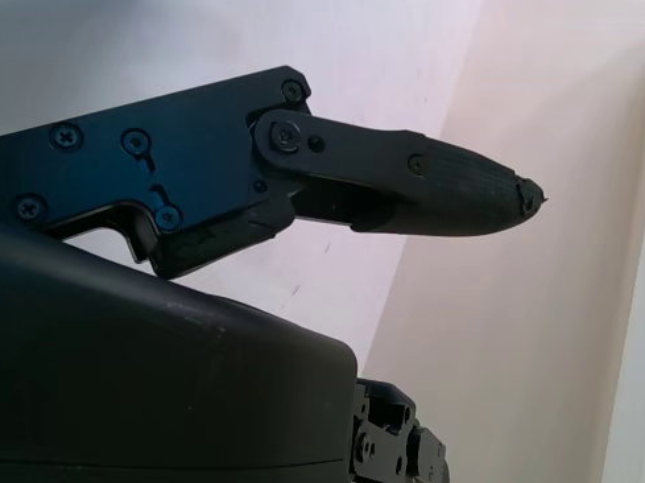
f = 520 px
[request] The surface at (140, 32) and the surface at (276, 160): which of them is farther from the lens?
[reply] The surface at (140, 32).
[request] What is the distance between the surface at (147, 64) and the surface at (433, 184), measured point to point (cm)? Round it.
[reply] Approximately 17 centimetres.
[request] does the camera sit more than 5 centimetres from the surface at (215, 228)
Reply YES or NO.
[reply] YES
[request] Would you say the surface at (41, 116) or the surface at (147, 64) is farther from the camera?
[reply] The surface at (147, 64), it's more distant.
[request] Relative to the surface at (433, 184), how far back does the surface at (82, 98) sit (cm)? Round it.
[reply] The gap is 10 centimetres.
[request] What's the straight distance from the surface at (41, 116) over to the surface at (140, 32) (cm)? Round it.
[reply] Close to 5 centimetres.
[request] Using depth, how far is the surface at (82, 98) from the surface at (215, 228) (cm)? Round it.
[reply] I get 15 centimetres.
